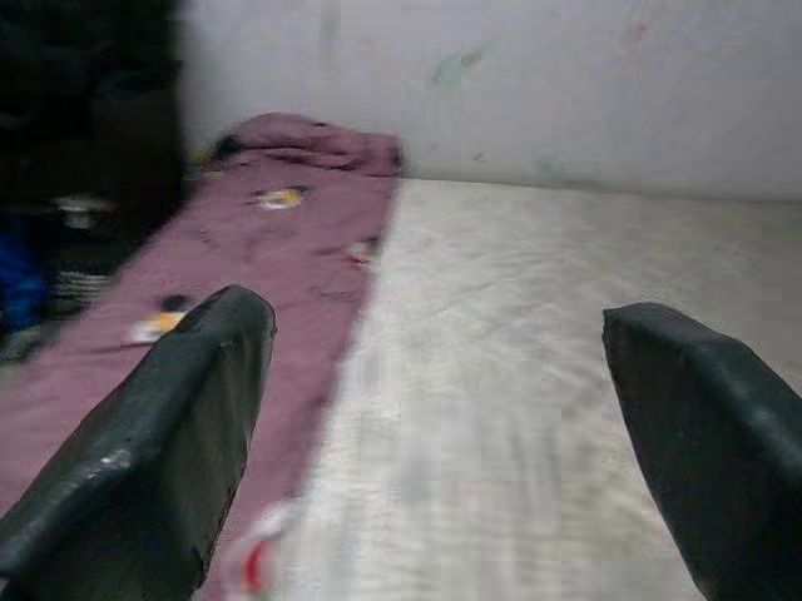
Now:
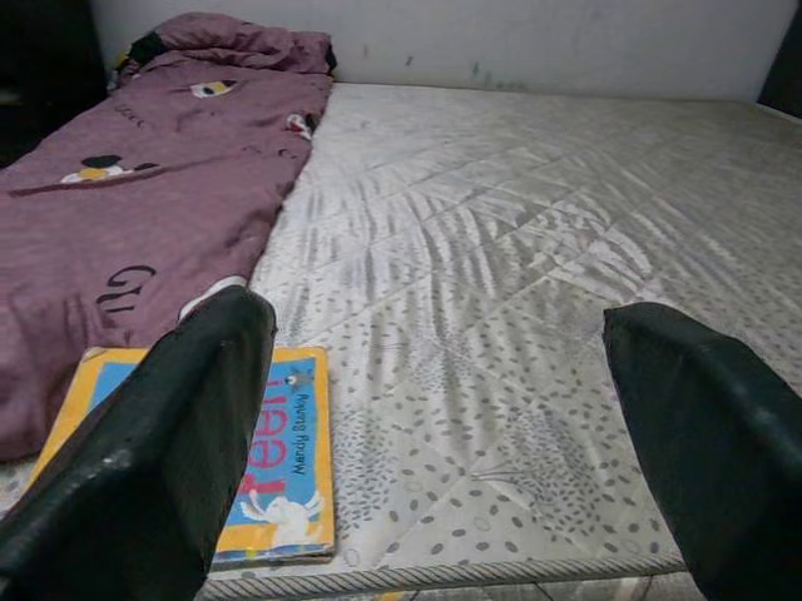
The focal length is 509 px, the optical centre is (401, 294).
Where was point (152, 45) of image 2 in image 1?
[232, 146]
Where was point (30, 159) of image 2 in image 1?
[112, 298]
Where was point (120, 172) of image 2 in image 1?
hidden
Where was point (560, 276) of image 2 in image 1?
[626, 500]
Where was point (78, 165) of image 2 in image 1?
[150, 310]
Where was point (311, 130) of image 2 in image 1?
[375, 255]
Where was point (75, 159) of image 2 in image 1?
[149, 300]
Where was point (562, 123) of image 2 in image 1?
[635, 240]
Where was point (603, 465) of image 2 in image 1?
out of view
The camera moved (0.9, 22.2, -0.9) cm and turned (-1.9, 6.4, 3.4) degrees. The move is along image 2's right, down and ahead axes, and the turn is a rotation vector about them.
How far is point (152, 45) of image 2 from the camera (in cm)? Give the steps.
Same point in image 1: (232, 146)
Lens distortion: small
Without the rotation = (232, 146) rotated by (1.9, -6.4, -3.4) degrees = (154, 133)
Shift in y = 133 − 45 = 88 px
Pixels from centre = 133 − 294 = -161 px
Depth = (focal length × move down − pixels from centre × move ahead) / shift = (509 × 22.2 − (-161) × (-0.9)) / 88 = (11299.8 − 144.9) / 88 = 11154.9 / 88 = 126.8 cm
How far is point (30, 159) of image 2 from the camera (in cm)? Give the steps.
Same point in image 1: (112, 298)
Lens distortion: small
Without the rotation = (112, 298) rotated by (1.9, -6.4, -3.4) degrees = (32, 301)
Shift in y = 301 − 159 = 142 px
Pixels from centre = 301 − 294 = 7 px
Depth = (focal length × move down − pixels from centre × move ahead) / shift = (509 × 22.2 − 7 × (-0.9)) / 142 = (11299.8 − (-6.3)) / 142 = 11306.1 / 142 = 79.6 cm
